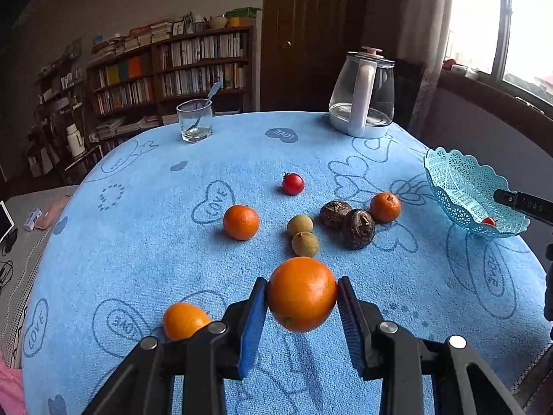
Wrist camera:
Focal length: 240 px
To slide the kettle at (x=362, y=93) to the horizontal centre of the photo, which way should it move, right or left?
Answer:
left
With a gradient filter shading the lower part of the frame, which of the large orange at (x=301, y=294) or the mandarin at (x=241, y=221) receives heavier shading?
Answer:
the large orange
Suppose the kettle at (x=362, y=93) gets nudged to the right in the picture; would it end up more centred?
Answer:
no
Working rightmost-first in the camera view, which should be grasped before the other, the smaller orange at (x=185, y=320) or the large orange at (x=301, y=294)?
Answer:
the large orange
Suppose someone insists the kettle at (x=362, y=93) is not closer to the camera than the smaller orange at (x=185, y=320). Are they right or wrong?
Answer:
right
